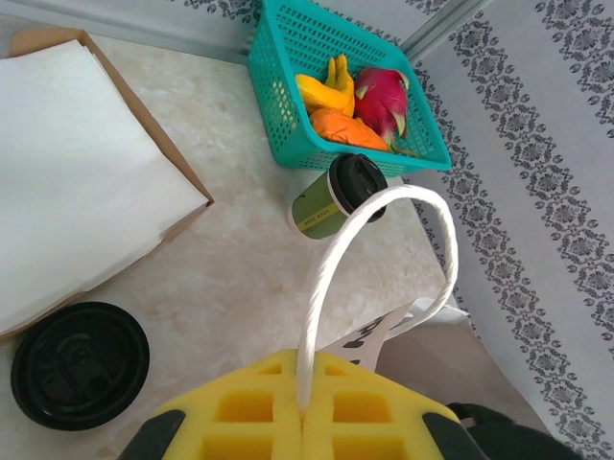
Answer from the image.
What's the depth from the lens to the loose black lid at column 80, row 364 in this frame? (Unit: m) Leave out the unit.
0.286

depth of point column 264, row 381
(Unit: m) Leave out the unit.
0.075

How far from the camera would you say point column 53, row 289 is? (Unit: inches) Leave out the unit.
10.8

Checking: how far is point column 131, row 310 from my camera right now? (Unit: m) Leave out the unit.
0.343

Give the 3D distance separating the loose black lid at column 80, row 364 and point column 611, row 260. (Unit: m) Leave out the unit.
0.735

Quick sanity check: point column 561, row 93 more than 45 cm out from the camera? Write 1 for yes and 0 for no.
1

